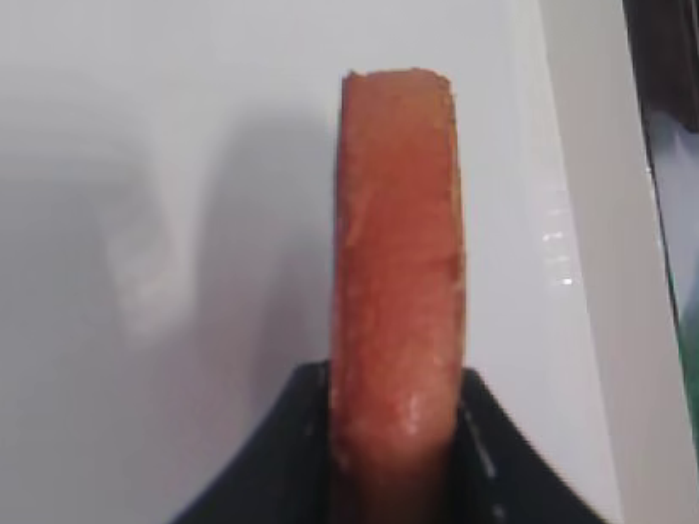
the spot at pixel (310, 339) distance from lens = 20.1 centimeters
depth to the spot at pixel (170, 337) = 18.4 centimeters
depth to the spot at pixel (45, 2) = 17.2 centimeters
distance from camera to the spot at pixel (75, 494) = 17.4 centimeters
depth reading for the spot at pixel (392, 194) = 9.9 centimeters
